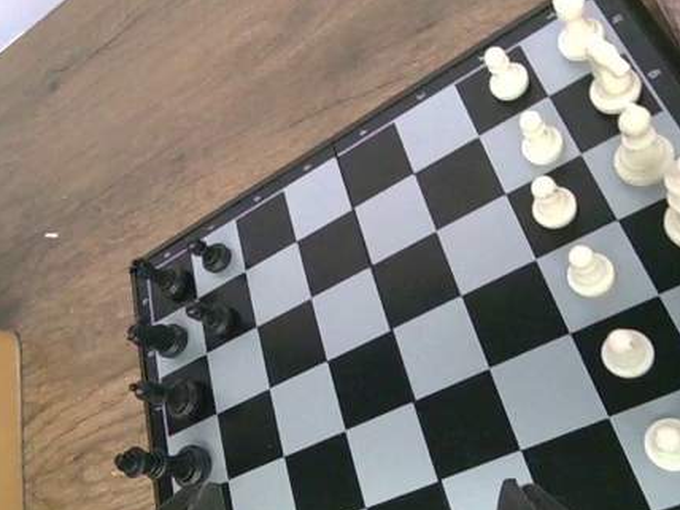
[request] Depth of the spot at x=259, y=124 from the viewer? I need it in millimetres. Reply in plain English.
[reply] The estimated depth of the spot at x=259, y=124 from the camera is 365 mm.
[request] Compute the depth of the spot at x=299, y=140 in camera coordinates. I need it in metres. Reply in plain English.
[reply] Seen from the camera, the spot at x=299, y=140 lies at a depth of 0.344 m.
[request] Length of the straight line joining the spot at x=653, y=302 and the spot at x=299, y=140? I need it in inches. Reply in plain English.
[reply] The vector from the spot at x=653, y=302 to the spot at x=299, y=140 has a length of 8.0 in.
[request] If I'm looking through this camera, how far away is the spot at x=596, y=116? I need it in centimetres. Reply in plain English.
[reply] The depth of the spot at x=596, y=116 is 24.0 cm.
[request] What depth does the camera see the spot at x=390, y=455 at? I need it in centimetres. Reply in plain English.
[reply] In camera coordinates, the spot at x=390, y=455 has a depth of 23.5 cm.
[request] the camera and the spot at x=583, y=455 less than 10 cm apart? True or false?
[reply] false
